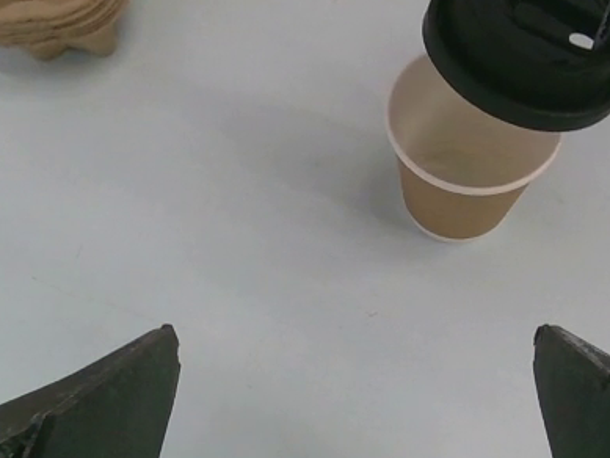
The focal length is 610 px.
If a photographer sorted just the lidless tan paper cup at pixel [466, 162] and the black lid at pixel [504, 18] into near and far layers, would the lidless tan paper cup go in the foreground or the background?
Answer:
The background
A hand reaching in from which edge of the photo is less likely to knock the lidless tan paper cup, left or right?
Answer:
Left
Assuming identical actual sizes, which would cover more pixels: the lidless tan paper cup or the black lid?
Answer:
The black lid
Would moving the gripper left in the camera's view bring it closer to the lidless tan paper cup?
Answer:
No
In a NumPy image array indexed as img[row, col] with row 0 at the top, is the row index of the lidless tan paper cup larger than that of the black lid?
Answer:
Yes
